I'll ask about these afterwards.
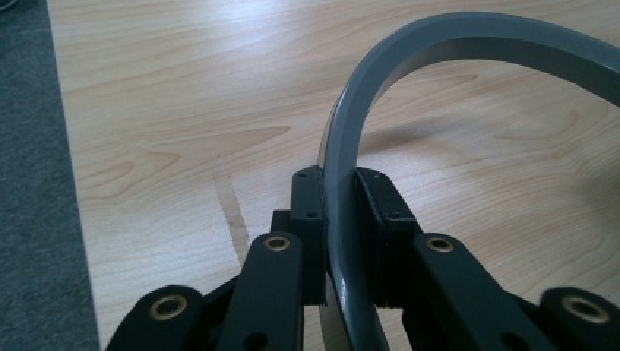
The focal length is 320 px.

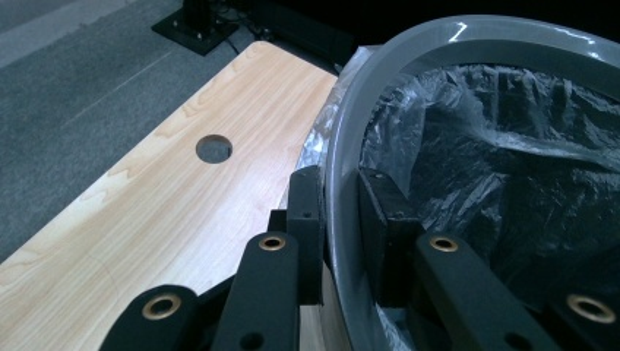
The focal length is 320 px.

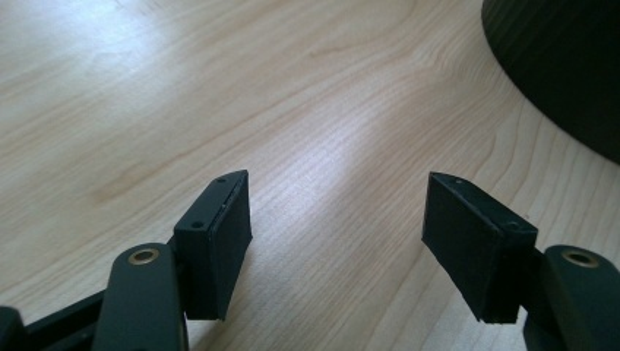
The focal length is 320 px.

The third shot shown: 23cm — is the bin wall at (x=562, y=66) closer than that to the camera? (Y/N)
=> Y
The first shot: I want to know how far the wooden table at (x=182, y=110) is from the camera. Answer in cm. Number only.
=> 20.4
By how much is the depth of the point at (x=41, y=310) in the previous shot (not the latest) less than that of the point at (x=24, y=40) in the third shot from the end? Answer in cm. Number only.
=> 64.0
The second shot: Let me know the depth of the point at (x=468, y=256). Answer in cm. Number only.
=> 6.7
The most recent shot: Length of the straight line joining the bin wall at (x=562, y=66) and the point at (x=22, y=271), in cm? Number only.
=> 24.0
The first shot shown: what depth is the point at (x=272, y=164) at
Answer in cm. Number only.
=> 20.0
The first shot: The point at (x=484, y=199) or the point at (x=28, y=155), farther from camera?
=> point at (x=28, y=155)
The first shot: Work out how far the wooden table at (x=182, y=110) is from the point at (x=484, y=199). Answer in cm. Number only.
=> 21.2
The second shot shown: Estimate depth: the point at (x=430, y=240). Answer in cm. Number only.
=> 7.3
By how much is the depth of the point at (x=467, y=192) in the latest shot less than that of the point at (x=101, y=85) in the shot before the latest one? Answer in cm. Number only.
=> 118.3
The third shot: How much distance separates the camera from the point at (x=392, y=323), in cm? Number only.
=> 10.9
